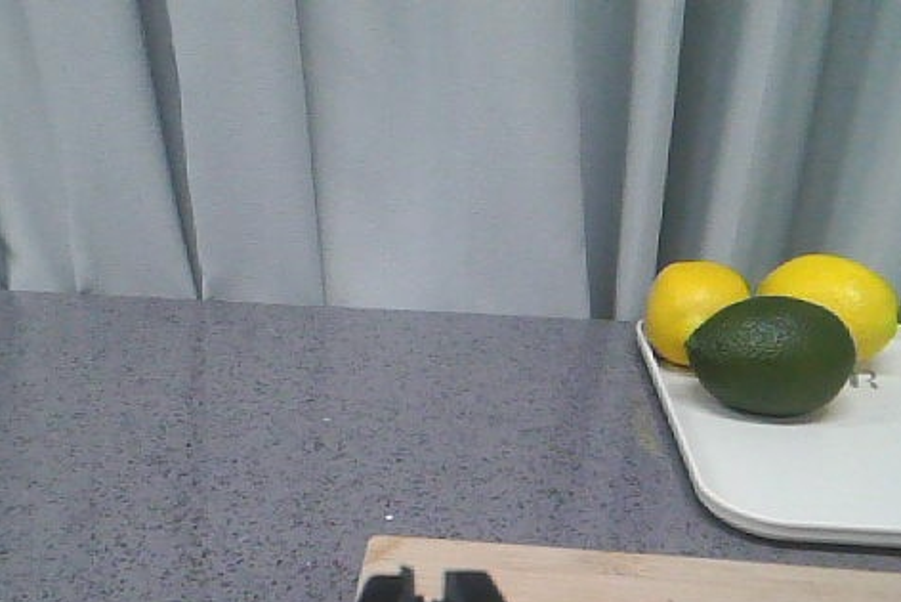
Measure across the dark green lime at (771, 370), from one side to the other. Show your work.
Physical size ≈ 6.4 cm
Opposite edges: (771, 297), (771, 415)
Size in pixels = 415 − 297 = 118 px
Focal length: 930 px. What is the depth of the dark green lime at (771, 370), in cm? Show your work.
Depth = focal length × physical size / size in pixels = 930 × 6.4 / 118 = 50.4 cm
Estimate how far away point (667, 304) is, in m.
0.572
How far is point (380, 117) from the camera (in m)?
0.615
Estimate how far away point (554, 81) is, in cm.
60.2
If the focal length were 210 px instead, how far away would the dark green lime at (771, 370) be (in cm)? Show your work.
Depth = focal length × physical size / size in pixels = 210 × 6.4 / 118 = 11.4 cm
